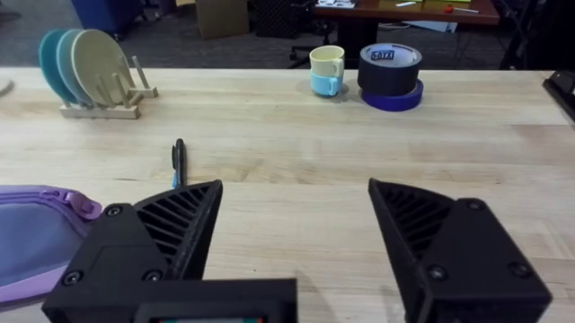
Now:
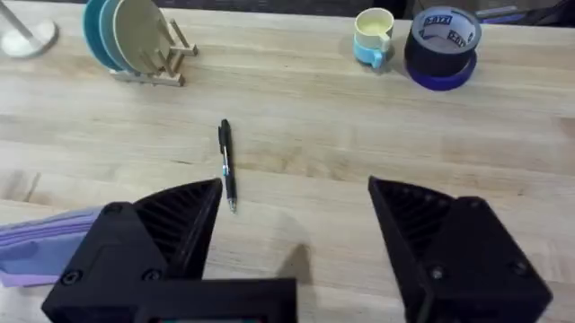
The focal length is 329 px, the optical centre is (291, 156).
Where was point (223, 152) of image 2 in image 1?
[176, 168]
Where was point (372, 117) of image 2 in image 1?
[335, 133]
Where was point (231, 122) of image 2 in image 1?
[187, 143]
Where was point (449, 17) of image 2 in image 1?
[392, 52]
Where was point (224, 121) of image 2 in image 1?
[179, 140]
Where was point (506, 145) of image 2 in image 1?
[470, 146]
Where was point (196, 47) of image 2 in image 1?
[156, 89]
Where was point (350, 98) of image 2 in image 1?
[312, 120]
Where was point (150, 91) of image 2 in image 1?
[101, 124]
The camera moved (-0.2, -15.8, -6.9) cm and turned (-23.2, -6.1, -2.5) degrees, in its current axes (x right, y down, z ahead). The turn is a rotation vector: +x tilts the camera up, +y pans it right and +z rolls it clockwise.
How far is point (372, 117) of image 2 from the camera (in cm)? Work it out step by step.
In image 1: (335, 133)
Lens distortion: small
Without the rotation = (335, 133) rotated by (23.2, 6.1, 2.5) degrees = (384, -12)
Shift in y = -12 − 117 = -129 px
Pixels from centre = -12 − 156 = -168 px
Depth = (focal length × move down − pixels from centre × move ahead) ÷ shift = (329 × (-15.8) − (-168) × (-6.9)) ÷ (-129) = (-5198.2 − 1159.2) ÷ (-129) = -6357.4 ÷ (-129) = 49.3 cm
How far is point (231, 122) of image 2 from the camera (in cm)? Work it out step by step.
In image 1: (187, 143)
Lens distortion: small
Without the rotation = (187, 143) rotated by (23.2, 6.1, 2.5) degrees = (220, -3)
Shift in y = -3 − 122 = -125 px
Pixels from centre = -3 − 156 = -159 px
Depth = (focal length × move down − pixels from centre × move ahead) ÷ shift = (329 × (-15.8) − (-159) × (-6.9)) ÷ (-125) = (-5198.2 − 1097.1) ÷ (-125) = -6295.3 ÷ (-125) = 50.4 cm
